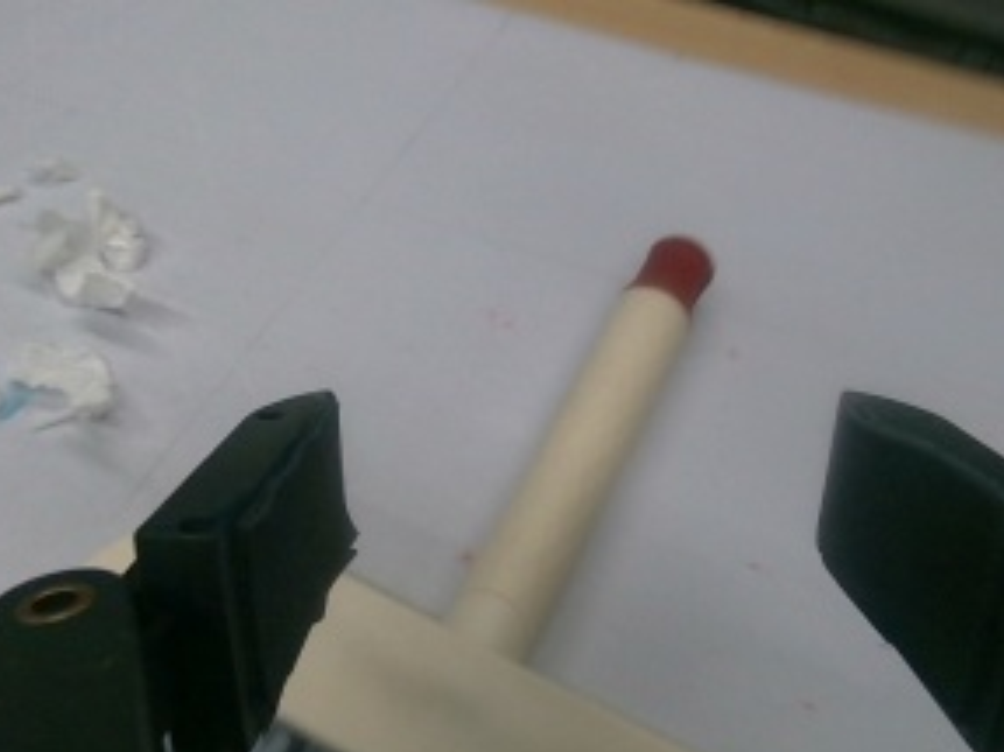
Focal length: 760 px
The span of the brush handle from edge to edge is 2.2 centimeters.
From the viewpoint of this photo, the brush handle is 20.5 centimeters away.
